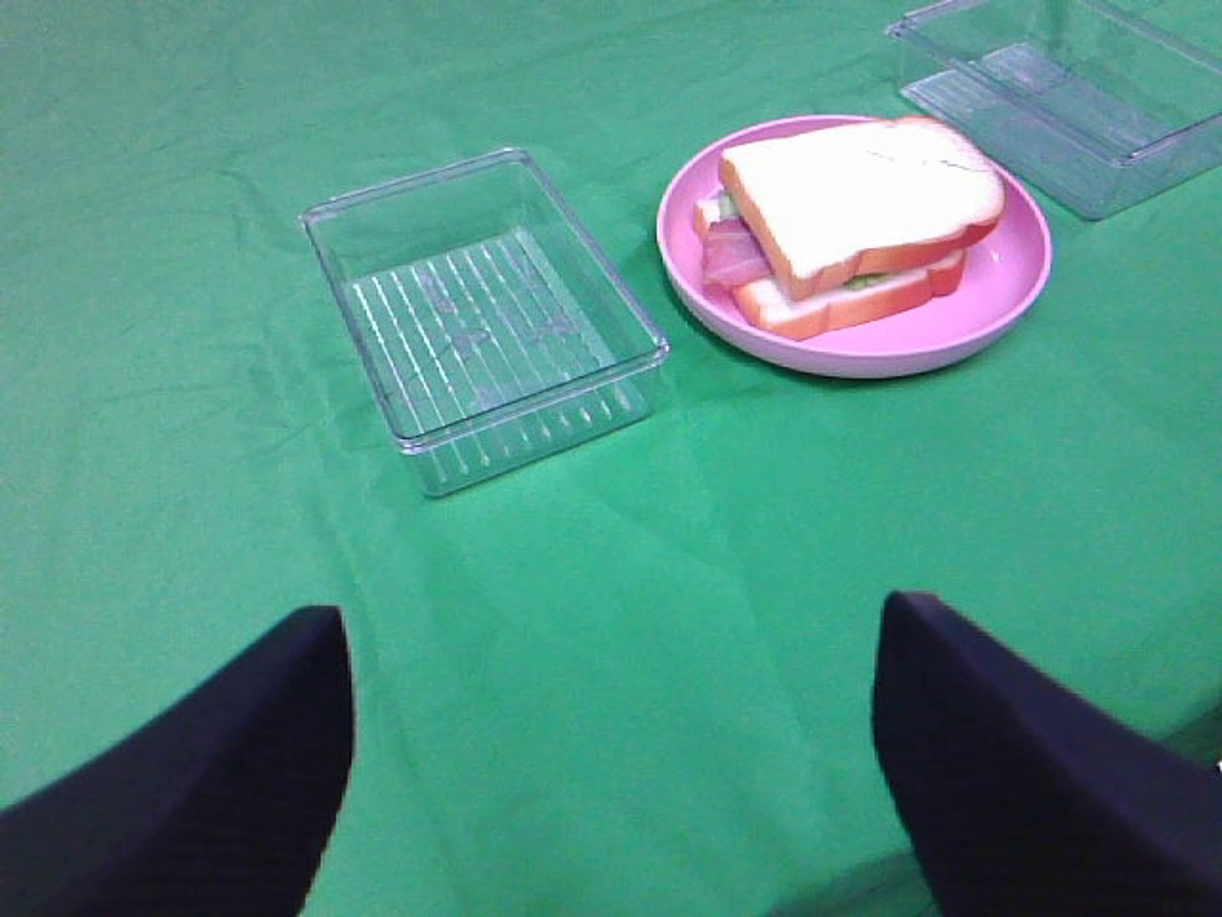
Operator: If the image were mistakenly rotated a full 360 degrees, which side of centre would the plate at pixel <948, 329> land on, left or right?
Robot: Right
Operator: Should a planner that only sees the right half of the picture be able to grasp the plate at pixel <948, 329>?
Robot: Yes
